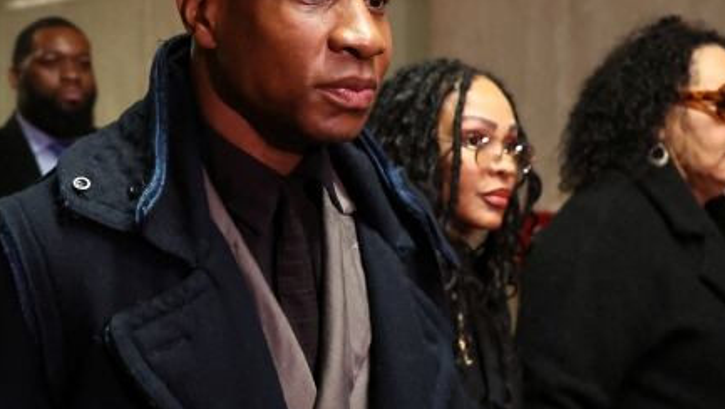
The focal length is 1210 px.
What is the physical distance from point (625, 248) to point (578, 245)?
98 mm

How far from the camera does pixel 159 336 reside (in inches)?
51.2

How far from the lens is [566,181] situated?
2886 mm

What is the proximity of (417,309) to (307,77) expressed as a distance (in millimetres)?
411

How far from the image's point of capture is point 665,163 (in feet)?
8.96

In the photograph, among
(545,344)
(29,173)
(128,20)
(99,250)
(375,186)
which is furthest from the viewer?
(128,20)

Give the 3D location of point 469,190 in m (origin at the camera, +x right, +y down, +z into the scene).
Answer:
(0.23, -0.03, 2.58)

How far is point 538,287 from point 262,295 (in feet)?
4.06

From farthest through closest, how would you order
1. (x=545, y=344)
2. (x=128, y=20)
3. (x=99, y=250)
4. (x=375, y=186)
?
(x=128, y=20), (x=545, y=344), (x=375, y=186), (x=99, y=250)

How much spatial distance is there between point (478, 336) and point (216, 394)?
130 centimetres

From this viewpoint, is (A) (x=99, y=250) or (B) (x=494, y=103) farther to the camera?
(B) (x=494, y=103)

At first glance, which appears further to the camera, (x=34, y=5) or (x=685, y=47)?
(x=34, y=5)

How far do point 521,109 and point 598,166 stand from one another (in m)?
2.63

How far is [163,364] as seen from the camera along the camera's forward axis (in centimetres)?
130

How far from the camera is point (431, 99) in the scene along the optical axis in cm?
266

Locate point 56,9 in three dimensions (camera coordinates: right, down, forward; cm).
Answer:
(-216, -138, 858)

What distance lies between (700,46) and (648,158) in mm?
311

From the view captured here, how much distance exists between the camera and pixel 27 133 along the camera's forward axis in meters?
4.39

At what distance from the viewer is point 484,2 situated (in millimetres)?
5530

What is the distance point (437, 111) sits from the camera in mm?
2638

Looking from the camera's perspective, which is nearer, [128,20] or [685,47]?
[685,47]

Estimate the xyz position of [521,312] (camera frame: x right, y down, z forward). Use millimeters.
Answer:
(344, 233, 2615)

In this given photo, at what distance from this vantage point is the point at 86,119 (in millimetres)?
4570
